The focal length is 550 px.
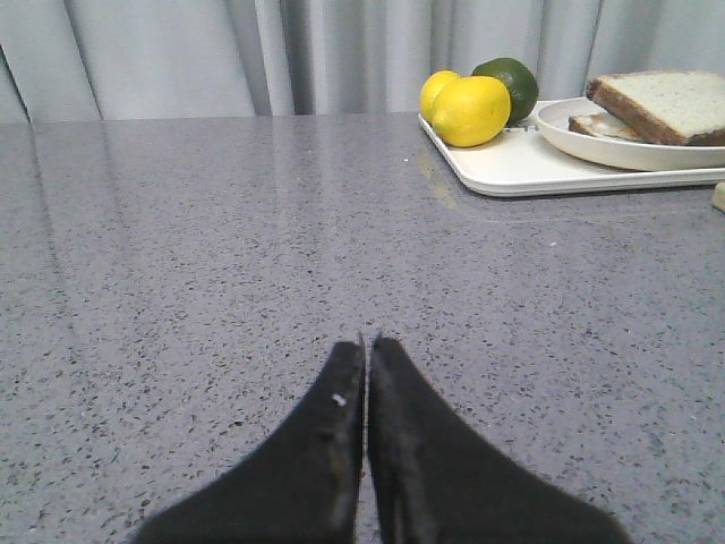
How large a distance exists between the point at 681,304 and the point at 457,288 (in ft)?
0.352

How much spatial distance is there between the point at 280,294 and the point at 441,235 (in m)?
0.116

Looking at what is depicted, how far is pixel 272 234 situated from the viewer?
37.0 cm

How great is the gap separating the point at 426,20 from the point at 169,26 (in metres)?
0.295

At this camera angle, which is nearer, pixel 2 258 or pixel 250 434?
pixel 250 434

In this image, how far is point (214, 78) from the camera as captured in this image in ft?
2.185

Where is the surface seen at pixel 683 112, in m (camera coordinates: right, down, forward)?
(0.248, -0.104, 0.434)

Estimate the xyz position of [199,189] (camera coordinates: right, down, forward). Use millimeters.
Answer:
(-134, -47, 458)

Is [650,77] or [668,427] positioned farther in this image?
[650,77]

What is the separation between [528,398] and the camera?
0.216m

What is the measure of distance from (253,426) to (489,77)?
18.09 inches

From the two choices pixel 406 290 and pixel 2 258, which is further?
pixel 2 258

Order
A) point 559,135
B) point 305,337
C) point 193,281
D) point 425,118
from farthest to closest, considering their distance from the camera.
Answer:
point 425,118 > point 559,135 > point 193,281 > point 305,337

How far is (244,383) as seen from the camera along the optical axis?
0.762 feet

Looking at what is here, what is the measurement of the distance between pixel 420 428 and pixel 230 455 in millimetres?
138

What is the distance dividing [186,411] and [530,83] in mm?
479

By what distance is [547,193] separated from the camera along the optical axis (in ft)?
1.343

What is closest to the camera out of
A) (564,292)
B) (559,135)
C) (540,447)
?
(540,447)

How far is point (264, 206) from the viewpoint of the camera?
417 mm

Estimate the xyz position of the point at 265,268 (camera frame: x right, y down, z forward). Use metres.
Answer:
(-0.057, 0.012, 0.326)

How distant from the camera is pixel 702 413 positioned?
0.676ft

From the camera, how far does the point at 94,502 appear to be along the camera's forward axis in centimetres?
18.2

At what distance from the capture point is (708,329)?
0.830 feet
